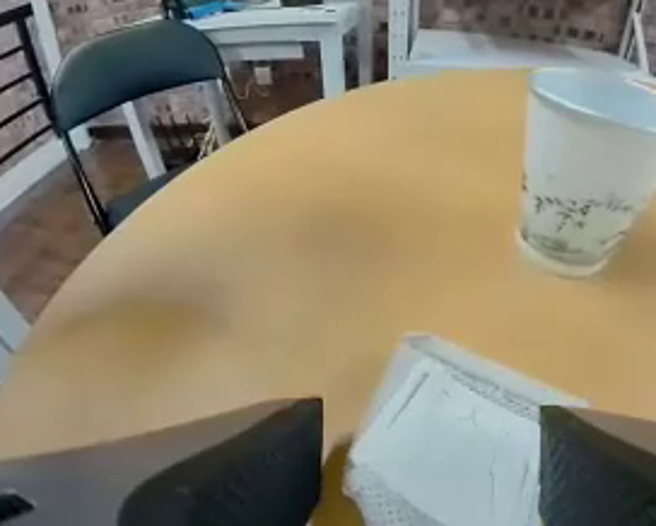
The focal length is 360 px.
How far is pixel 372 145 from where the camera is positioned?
0.891 ft

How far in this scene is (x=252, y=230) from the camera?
0.213 metres

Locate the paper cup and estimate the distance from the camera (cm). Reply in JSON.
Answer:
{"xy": [594, 172], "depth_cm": 11.0}

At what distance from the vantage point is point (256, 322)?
16.5 centimetres

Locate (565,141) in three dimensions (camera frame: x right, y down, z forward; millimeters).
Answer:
(87, -46, 111)

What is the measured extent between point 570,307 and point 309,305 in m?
0.119

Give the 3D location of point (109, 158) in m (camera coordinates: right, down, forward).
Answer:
(-1.472, -0.651, 2.332)

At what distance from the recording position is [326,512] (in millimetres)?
107

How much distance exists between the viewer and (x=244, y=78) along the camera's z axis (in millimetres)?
1785

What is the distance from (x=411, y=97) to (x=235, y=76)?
5.706ft

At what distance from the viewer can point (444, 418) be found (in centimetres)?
10.6

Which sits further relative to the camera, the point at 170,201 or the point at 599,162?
the point at 170,201

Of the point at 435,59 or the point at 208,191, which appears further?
the point at 435,59

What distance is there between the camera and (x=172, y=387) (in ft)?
0.483

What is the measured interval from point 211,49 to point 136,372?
999mm

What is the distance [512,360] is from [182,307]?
14.9cm

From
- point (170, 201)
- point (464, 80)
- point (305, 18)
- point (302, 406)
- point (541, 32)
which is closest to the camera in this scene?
point (302, 406)

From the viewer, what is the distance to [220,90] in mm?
1682
